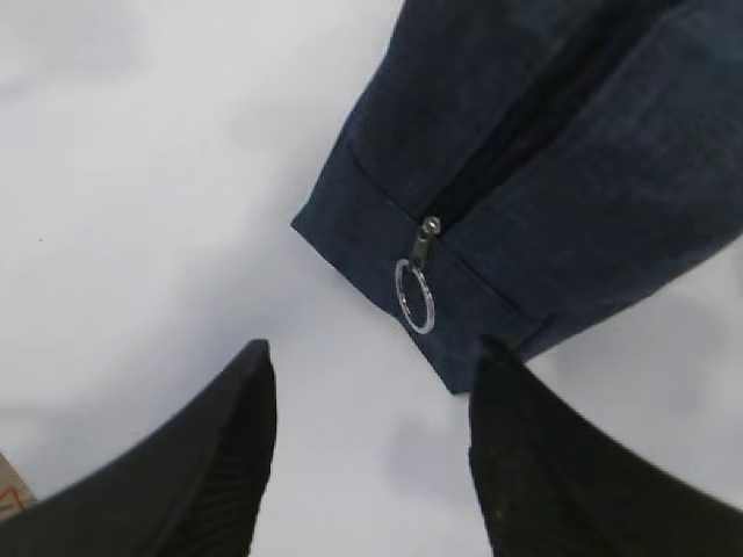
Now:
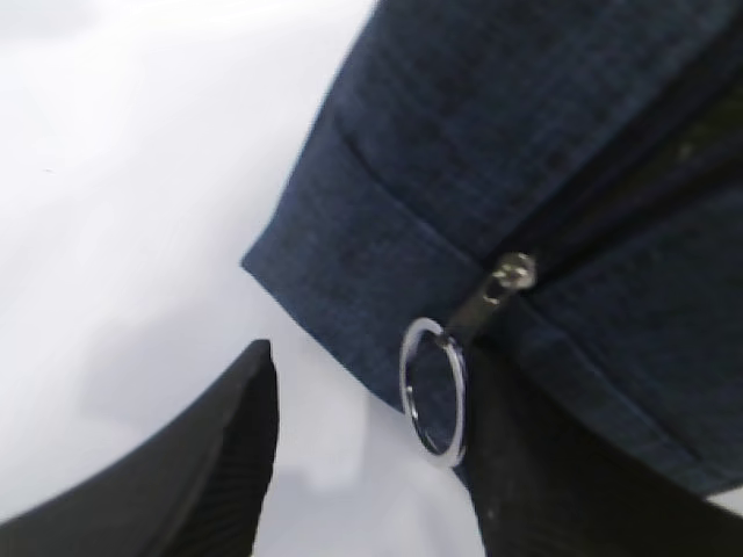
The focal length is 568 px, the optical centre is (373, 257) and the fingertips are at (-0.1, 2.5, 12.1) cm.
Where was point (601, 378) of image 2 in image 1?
[475, 278]
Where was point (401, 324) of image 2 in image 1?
[386, 258]
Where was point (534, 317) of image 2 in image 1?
[442, 248]
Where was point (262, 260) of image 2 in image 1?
[305, 221]
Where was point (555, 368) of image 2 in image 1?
[455, 275]
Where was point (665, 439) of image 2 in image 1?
[507, 305]
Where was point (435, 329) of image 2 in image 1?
[406, 263]
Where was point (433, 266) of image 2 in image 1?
[395, 222]
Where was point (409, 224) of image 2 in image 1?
[381, 199]
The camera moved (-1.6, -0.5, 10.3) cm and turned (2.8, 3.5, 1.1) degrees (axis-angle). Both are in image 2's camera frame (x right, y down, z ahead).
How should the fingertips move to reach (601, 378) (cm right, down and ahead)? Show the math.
Same point in image 1: (475, 278)
Lens distortion: small
Without the rotation = (475, 278) rotated by (-2.8, -3.5, -1.1) degrees = (440, 304)
Parallax in x = 440 - 601 = -161 px
Pixels from centre = 440 - 373 = 67 px
Depth = (focal length × move right - pixels from centre × move ahead) / parallax = (568 × (-1.6) - 67 × 10.3) / (-161) = (-908.8 - 690.1) / (-161) = -1598.9 / (-161) = 9.9 cm
Right of the camera = (x - centre x) × depth / focal length = (601 - 373) × 9.9 / 568 = 4.0 cm
Down from the camera = (y - centre y) × depth / focal length = (378 - 257) × 9.9 / 568 = 2.1 cm
From the fingertips = (right, down, depth) - fingertips = (4.0, 2.1, 9.9) - (-0.1, 2.5, 12.1) = (4.1, -0.4, -2.2) cm
Between the fingers? maybe
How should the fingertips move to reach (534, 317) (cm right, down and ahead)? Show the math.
Same point in image 1: (442, 248)
Lens distortion: small
Without the rotation = (442, 248) rotated by (-2.8, -3.5, -1.1) degrees = (407, 275)
Parallax in x = 407 - 534 = -127 px
Pixels from centre = 407 - 373 = 34 px
Depth = (focal length × move right - pixels from centre × move ahead) / parallax = (568 × (-1.6) - 34 × 10.3) / (-127) = (-908.8 - 350.2) / (-127) = -1259 / (-127) = 9.9 cm
Right of the camera = (x - centre x) × depth / focal length = (534 - 373) × 9.9 / 568 = 2.8 cm
Down from the camera = (y - centre y) × depth / focal length = (317 - 257) × 9.9 / 568 = 1.0 cm
From the fingertips = (right, down, depth) - fingertips = (2.8, 1.0, 9.9) - (-0.1, 2.5, 12.1) = (2.9, -1.5, -2.2) cm
Between the fingers? no
